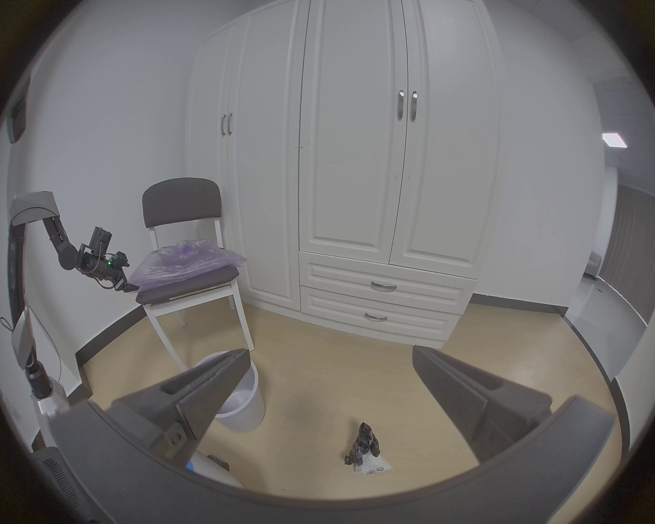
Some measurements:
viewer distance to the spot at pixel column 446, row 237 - 59.0 centimetres.
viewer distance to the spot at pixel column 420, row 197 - 56.9 centimetres.
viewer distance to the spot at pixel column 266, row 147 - 65.5 centimetres.
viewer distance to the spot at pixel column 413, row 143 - 50.2 centimetres.
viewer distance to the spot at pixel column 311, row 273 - 83.3 centimetres.
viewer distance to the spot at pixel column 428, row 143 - 48.3 centimetres.
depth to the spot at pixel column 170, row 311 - 48.4 centimetres.
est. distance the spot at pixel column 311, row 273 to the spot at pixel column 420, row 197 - 56.2 centimetres.
